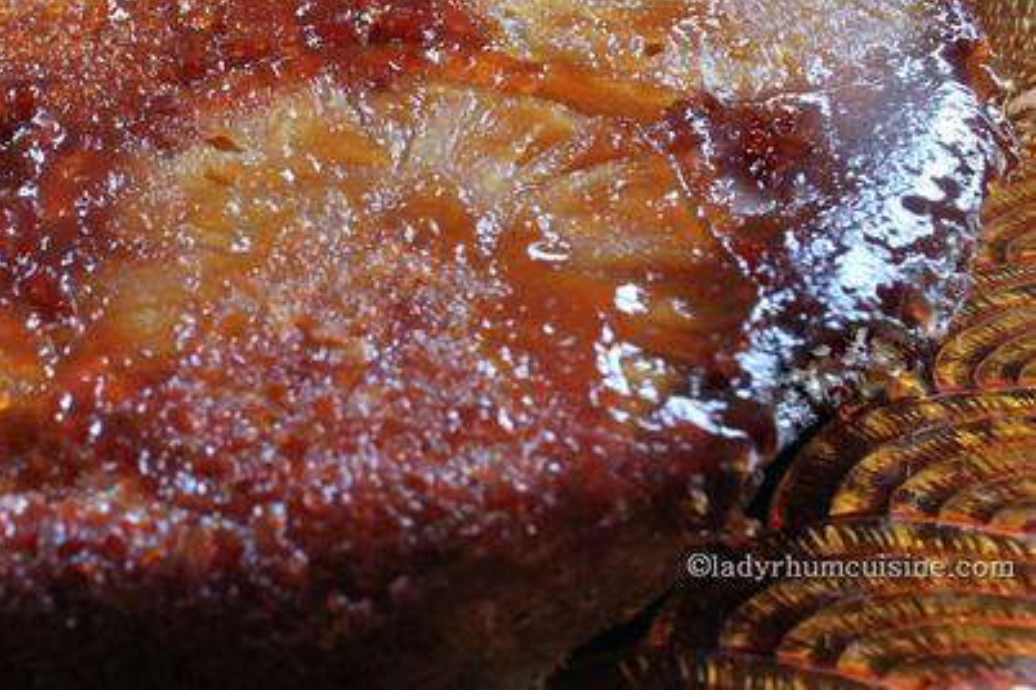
Estimate the camera's range to the pineapple ring at 421,243.
Looks like 28.7 centimeters.

I want to know how far the pineapple ring at 421,243 is from the surface at 511,392.
Roughly 2.6 centimeters in a straight line.

Quick one: depth of the surface at 135,449?
27.0 centimeters from the camera.

Quick check: how far is the surface at 279,171 from the surface at 114,518?
It's about 5.7 centimeters.

depth from camera for the surface at 114,518
The camera is 26.4 centimeters from the surface at 114,518.

Is the surface at 511,392 out past 50 centimeters from the camera?
no

i need the depth for the surface at 279,171
Roughly 29.7 centimeters.

